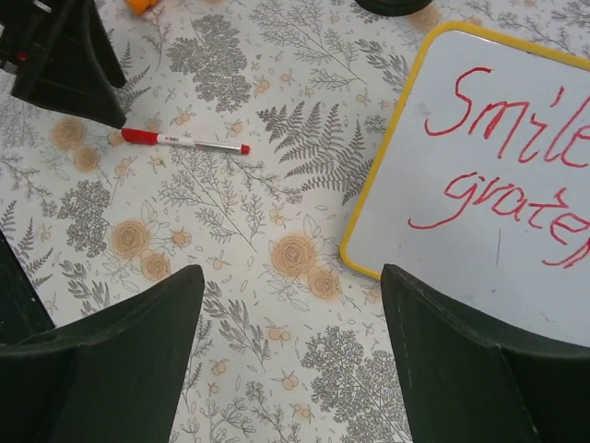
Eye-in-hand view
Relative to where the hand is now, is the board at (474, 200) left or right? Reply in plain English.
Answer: In the photo, the board at (474, 200) is found to the right of the gripper.
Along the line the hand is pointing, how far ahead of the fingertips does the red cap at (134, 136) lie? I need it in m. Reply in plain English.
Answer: Only counting the approach direction, the red cap at (134, 136) is forward of the fingertip plane by 0.244 m.
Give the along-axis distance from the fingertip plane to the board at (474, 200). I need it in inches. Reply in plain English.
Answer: Ignoring sideways offset, the board at (474, 200) is ahead of the fingertips along the gripper's axis by 4.6 in.
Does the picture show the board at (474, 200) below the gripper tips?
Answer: No.
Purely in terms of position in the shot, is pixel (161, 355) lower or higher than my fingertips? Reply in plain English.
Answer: In the shot, pixel (161, 355) appears lower than the fingertips.
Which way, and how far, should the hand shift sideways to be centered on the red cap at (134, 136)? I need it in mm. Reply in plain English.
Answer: The side offset from the fingertips to the red cap at (134, 136) works out to 175 mm left.
